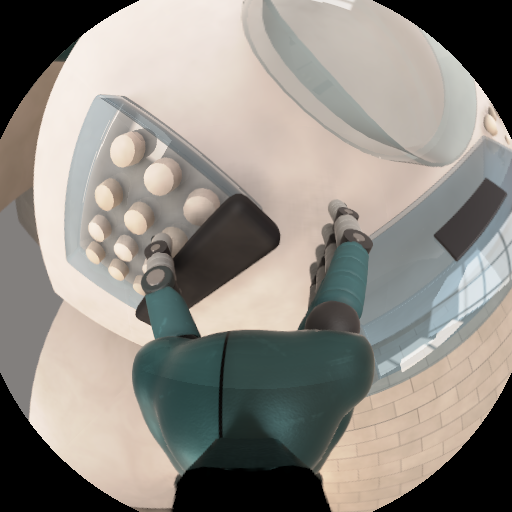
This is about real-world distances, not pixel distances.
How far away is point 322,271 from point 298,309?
206 mm

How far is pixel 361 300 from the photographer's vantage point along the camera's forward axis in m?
0.049

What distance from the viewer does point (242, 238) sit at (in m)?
0.112

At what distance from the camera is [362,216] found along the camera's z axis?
17.7 cm

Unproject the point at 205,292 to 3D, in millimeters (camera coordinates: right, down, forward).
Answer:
(-47, 34, 150)

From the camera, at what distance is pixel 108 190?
119 mm

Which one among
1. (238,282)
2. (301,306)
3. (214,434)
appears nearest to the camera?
(214,434)

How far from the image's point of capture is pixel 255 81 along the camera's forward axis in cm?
8.7

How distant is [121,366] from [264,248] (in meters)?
1.359

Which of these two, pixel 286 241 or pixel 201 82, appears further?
pixel 286 241

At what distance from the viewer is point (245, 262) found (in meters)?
0.126

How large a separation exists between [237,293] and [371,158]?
0.853 ft

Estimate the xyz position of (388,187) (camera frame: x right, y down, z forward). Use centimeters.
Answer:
(16.0, -8.3, 14.9)

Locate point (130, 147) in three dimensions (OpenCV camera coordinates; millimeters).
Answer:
(-109, -94, 96)

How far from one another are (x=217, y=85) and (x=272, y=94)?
4.7 cm

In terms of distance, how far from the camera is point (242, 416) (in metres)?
0.020

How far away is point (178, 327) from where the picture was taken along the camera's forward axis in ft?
0.229

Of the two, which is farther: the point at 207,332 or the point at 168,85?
the point at 207,332

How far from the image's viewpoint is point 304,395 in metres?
0.023

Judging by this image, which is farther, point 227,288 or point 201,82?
point 227,288

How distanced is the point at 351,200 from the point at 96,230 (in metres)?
0.310

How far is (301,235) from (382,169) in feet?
0.422

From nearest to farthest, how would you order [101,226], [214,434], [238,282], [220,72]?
1. [214,434]
2. [220,72]
3. [101,226]
4. [238,282]
